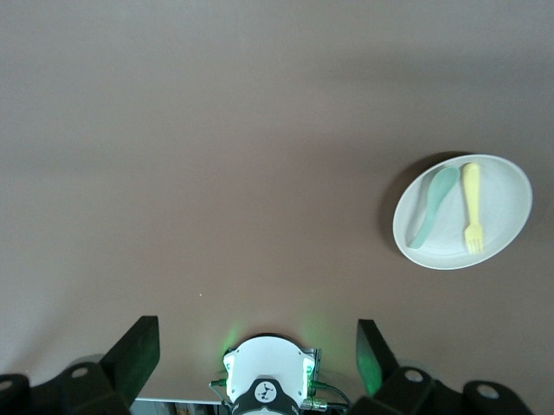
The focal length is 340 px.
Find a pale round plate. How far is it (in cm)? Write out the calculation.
Pixel: (506, 194)
Edges: (397, 244), (527, 179)
Span in the image = sqrt((527 - 397)**2 + (244 - 179)**2) = 145 px
Physical span ~ 20.3 cm
Distance from the camera = focal length * physical span / span in the image = 340 * 20.3 / 145 = 47.6 cm
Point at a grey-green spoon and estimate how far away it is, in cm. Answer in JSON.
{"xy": [445, 179], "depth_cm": 48.2}
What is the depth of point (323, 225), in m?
0.538
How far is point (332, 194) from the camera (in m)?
0.511
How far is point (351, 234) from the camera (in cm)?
54.6
